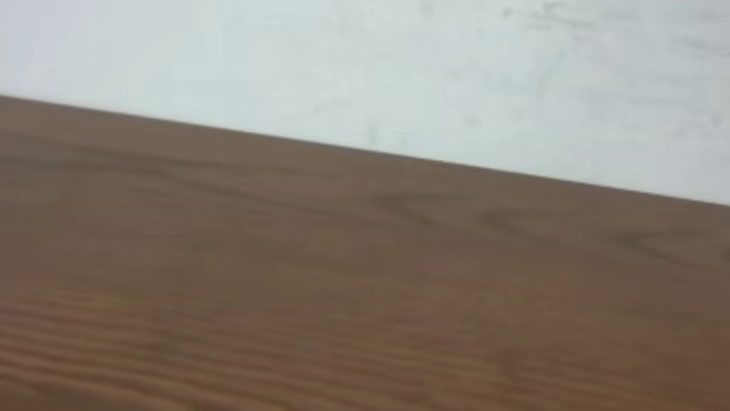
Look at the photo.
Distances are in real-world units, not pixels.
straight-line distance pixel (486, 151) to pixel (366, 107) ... 12 cm
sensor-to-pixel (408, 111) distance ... 61 cm
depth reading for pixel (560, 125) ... 60 cm
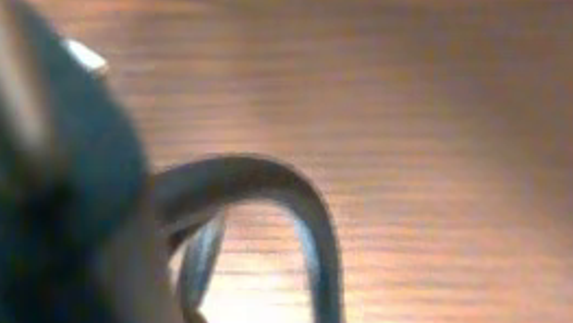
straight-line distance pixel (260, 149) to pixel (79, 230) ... 18 cm
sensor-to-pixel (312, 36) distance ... 24 cm
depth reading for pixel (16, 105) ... 5 cm
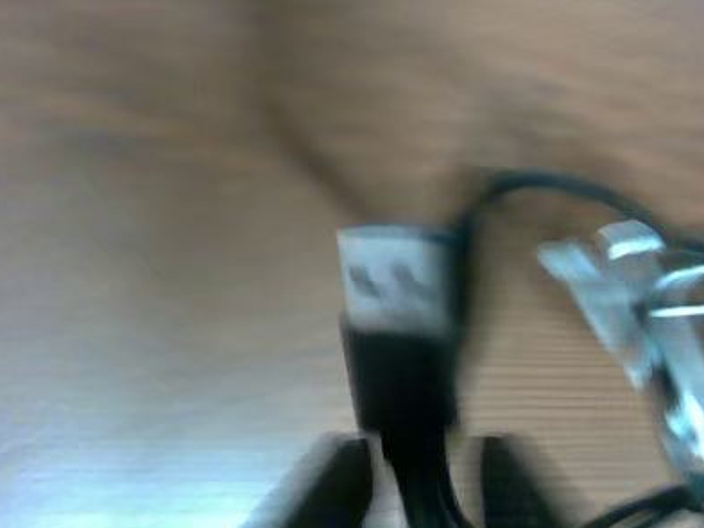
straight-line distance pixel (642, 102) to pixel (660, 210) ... 6 cm
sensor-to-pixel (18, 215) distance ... 22 cm
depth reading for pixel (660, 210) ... 30 cm
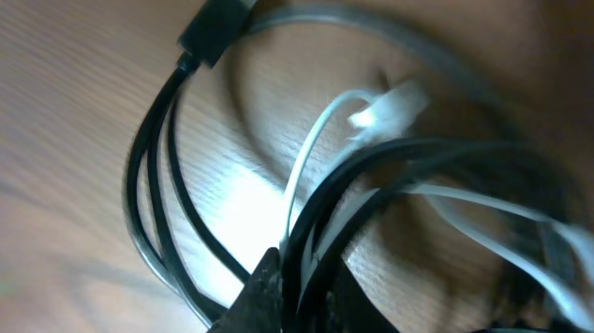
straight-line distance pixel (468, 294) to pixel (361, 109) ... 9 cm
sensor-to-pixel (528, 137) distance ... 12 cm
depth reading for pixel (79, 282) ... 19 cm
